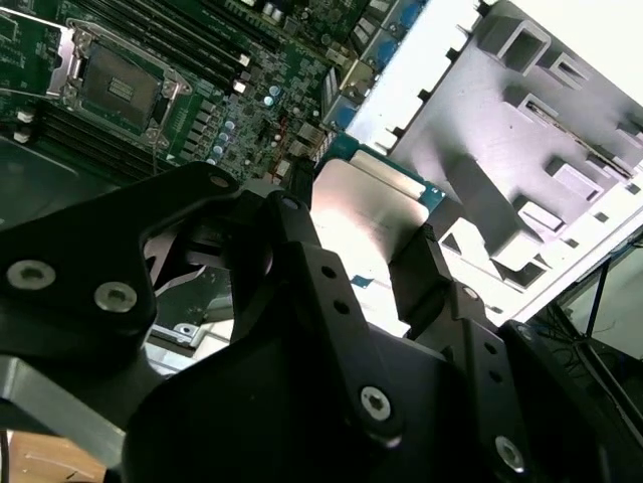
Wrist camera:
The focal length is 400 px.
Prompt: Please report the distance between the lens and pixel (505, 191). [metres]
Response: 0.404 m

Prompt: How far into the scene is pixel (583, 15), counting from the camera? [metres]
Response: 0.318 m

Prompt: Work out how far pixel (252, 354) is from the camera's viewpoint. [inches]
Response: 2.8 in

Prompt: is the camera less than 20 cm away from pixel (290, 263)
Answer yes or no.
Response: yes

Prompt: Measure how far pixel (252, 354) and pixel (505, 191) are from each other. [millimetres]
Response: 395 mm

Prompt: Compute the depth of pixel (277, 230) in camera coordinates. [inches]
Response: 4.0 in

